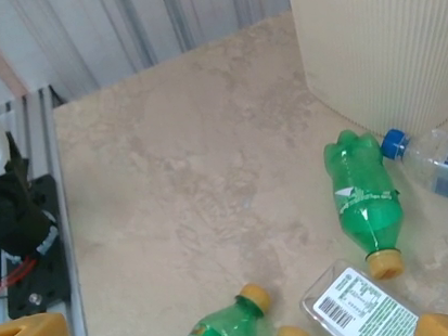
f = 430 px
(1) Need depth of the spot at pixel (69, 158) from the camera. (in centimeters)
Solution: ~62.6 cm
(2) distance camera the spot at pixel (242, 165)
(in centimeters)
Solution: ~54.1 cm
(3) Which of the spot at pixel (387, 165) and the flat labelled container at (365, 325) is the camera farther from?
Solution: The spot at pixel (387, 165)
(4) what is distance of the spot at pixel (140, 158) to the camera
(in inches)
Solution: ~23.3 in
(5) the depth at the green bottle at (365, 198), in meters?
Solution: ~0.401 m
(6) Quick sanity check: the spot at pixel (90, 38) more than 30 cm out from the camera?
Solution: Yes
